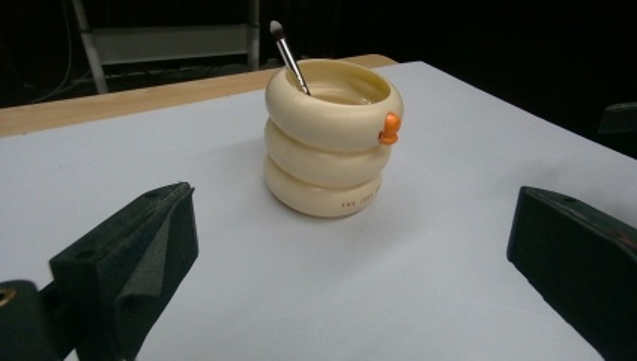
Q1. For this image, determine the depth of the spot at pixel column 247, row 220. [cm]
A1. Somewhere near 25.4 cm.

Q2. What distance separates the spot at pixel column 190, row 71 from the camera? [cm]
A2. It's 200.1 cm away.

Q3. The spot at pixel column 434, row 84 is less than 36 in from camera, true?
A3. yes

